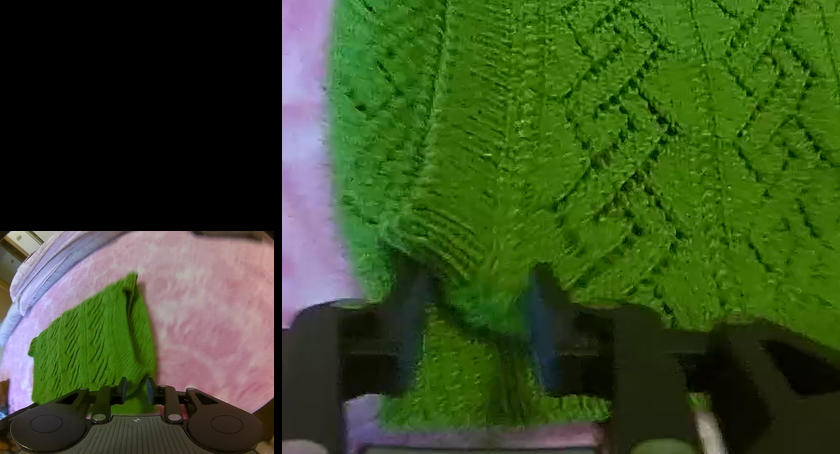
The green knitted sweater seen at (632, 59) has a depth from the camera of 19 centimetres.
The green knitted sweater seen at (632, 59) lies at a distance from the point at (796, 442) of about 15 centimetres.
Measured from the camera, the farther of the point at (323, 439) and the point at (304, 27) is the point at (304, 27).
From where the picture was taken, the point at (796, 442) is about 7 centimetres away.
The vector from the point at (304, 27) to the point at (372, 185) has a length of 8 centimetres.
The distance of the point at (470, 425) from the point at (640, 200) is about 8 centimetres.
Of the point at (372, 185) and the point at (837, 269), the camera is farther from the point at (837, 269).
